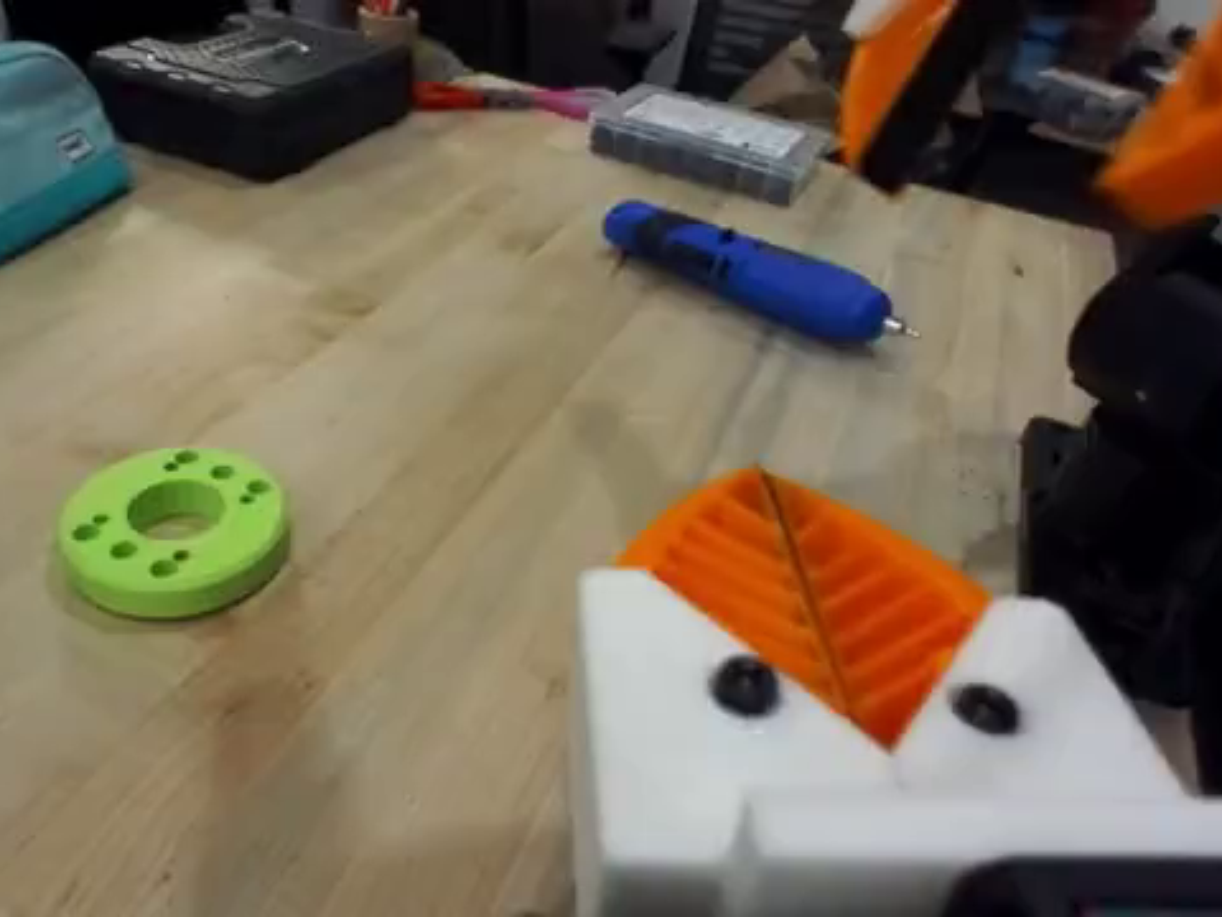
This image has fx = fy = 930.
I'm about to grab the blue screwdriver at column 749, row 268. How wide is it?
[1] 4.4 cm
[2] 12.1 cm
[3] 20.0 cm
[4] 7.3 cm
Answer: [1]
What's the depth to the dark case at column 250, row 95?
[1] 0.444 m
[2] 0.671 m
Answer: [2]
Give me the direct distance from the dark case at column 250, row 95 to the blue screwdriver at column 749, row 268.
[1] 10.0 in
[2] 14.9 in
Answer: [2]
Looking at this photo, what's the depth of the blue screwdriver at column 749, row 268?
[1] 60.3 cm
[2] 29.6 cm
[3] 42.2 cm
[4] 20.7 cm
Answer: [1]
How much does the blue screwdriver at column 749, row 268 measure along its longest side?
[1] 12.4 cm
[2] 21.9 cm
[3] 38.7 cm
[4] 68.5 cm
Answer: [2]
